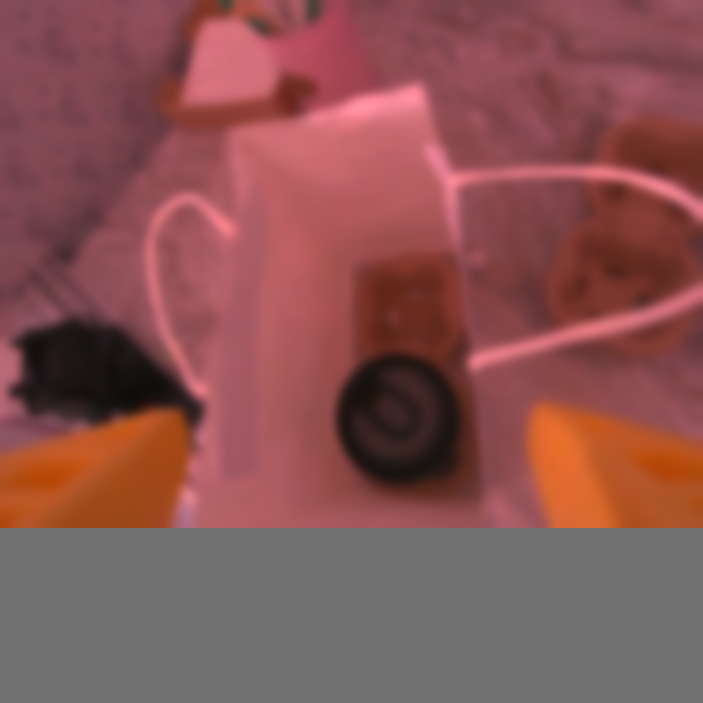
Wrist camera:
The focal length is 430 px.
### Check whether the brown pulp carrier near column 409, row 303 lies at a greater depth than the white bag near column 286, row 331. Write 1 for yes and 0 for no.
1

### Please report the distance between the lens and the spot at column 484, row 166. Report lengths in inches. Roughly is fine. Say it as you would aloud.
Nineteen inches.

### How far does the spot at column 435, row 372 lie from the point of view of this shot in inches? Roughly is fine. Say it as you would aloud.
Twelve inches.

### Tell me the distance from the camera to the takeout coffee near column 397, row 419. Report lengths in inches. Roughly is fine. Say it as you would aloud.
Twelve inches.

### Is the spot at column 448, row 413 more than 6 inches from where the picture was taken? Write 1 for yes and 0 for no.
1

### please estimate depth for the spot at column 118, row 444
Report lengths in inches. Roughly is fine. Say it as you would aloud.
Three inches.

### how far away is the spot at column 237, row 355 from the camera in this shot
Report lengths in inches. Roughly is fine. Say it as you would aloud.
Nine inches.

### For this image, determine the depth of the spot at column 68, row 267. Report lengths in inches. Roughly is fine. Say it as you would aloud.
Twenty-five inches.

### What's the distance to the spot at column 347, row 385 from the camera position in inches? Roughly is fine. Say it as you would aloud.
Twelve inches.

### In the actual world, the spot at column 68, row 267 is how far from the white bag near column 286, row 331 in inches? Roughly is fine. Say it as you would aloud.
Twenty-one inches.

